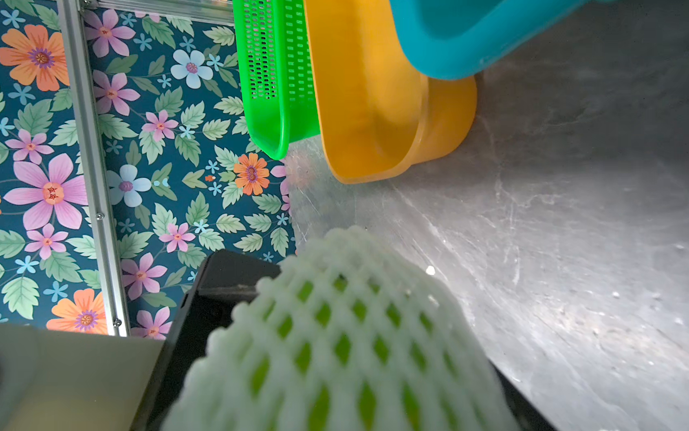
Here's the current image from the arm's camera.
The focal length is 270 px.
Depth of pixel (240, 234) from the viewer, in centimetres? Somewhere near 73.3 centimetres.
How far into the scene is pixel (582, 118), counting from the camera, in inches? I'd say 5.9 inches.
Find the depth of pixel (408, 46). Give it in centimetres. Roughly 11.3 centimetres.
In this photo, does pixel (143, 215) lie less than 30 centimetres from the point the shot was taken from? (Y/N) N
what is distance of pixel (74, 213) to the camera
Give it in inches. About 22.4 inches.
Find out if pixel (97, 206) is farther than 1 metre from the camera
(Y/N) N
